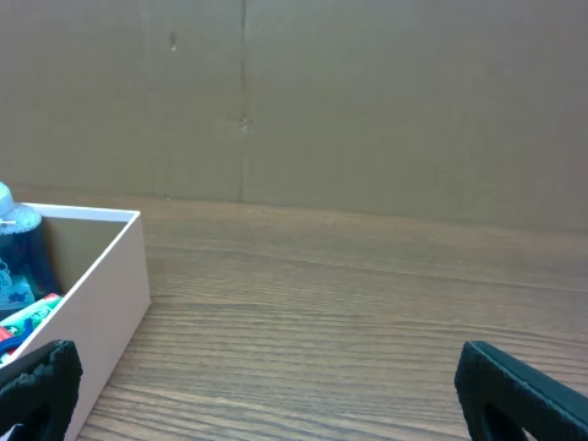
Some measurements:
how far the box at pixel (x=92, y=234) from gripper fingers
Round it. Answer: 33 centimetres
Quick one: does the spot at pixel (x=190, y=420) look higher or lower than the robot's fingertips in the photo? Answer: lower
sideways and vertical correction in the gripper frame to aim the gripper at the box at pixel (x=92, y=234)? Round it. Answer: left: 17 centimetres; down: 10 centimetres
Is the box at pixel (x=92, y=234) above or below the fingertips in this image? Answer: above
